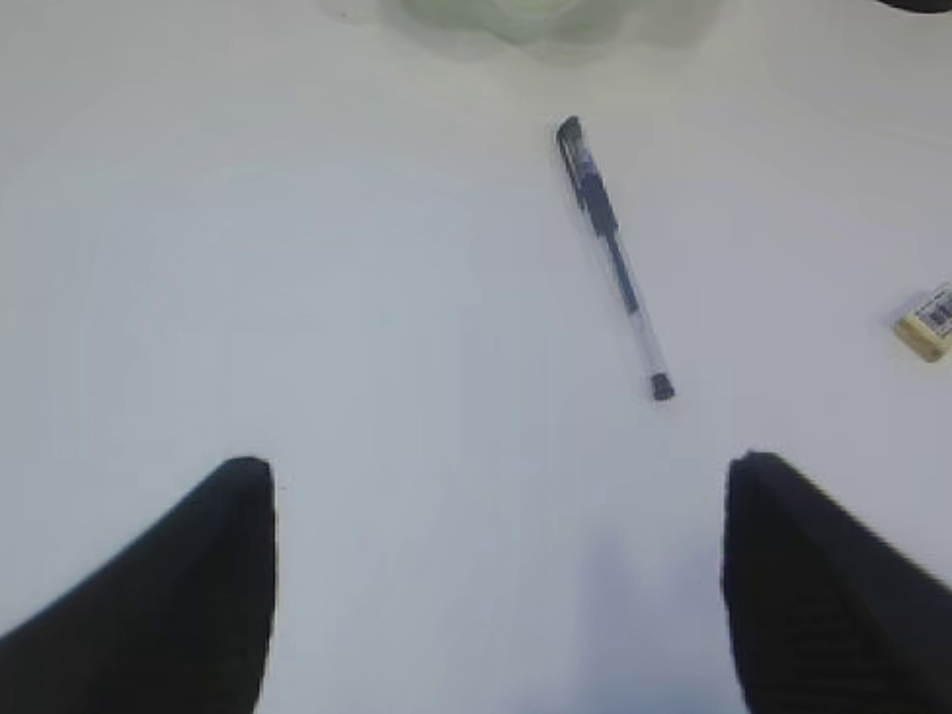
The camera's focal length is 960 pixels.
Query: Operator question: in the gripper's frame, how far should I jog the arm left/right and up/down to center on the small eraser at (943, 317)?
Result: right 19.2 cm / down 9.4 cm
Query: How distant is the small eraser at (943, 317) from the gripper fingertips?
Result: 35.0 cm
